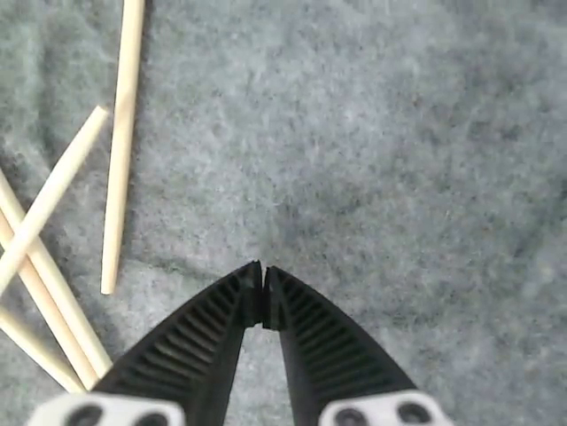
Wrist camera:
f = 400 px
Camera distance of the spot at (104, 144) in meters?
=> 0.130 m
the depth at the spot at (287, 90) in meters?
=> 0.123 m
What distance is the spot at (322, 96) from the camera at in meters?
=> 0.123 m
